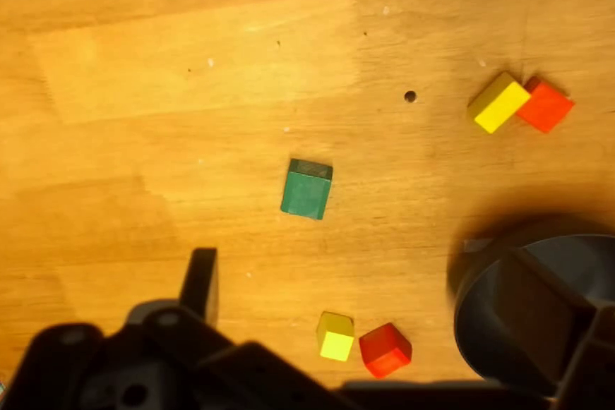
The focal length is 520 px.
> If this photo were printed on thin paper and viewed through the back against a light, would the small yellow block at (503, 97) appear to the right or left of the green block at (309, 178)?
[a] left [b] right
a
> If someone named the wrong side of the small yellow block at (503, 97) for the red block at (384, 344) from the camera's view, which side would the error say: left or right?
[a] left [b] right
b
